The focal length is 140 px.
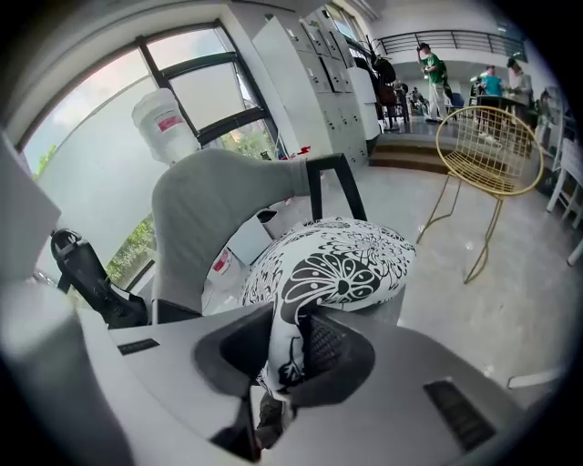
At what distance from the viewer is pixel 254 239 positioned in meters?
1.030

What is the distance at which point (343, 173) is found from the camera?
30.5 cm

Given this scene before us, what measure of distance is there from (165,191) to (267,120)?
1.638 meters

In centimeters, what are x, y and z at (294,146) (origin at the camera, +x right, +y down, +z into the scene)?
(5.7, -100.8, 140.9)

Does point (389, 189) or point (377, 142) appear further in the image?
point (377, 142)

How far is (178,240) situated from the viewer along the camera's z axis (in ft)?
0.942

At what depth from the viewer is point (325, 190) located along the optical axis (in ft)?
4.575

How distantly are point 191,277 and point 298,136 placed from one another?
1.562 meters

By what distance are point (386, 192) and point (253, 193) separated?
1200 mm

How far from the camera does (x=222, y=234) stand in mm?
384

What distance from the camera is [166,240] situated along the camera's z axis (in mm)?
263

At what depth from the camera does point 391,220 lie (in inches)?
32.88

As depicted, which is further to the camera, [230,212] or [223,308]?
[223,308]

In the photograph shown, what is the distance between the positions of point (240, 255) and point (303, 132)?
1317 millimetres

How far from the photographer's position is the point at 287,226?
1.165 meters

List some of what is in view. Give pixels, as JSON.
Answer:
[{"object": "cushion", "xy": [342, 265]}]

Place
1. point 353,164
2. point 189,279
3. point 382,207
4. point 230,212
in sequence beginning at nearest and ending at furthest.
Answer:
point 189,279
point 230,212
point 382,207
point 353,164

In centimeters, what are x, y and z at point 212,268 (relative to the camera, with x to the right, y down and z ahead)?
(-51.2, 22.9, 83.5)
